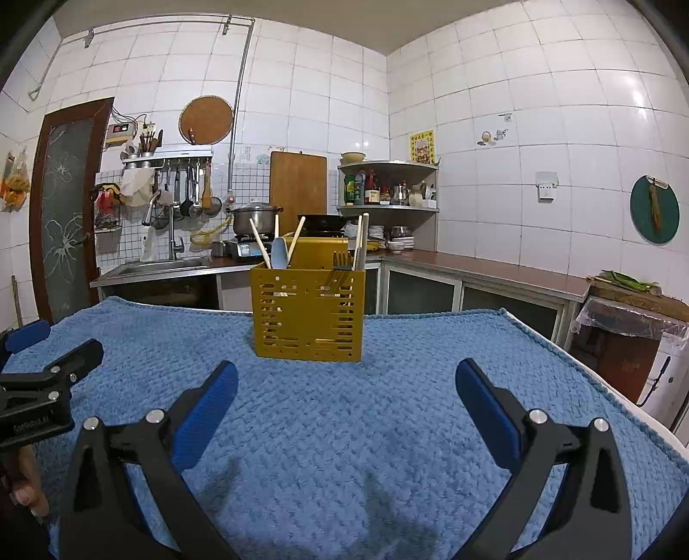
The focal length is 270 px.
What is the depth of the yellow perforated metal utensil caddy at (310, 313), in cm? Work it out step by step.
True span ≈ 14.9 cm
Edges: (253, 310), (362, 316)
Apparent span = √((362 − 253)² + (316 − 310)²) = 109 px
Distance from the camera = focal length × true span ÷ apparent span = 270 × 14.9 ÷ 109 = 36.9 cm
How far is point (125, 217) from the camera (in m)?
1.165
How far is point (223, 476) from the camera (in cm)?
15.4
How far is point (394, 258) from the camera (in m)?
1.438
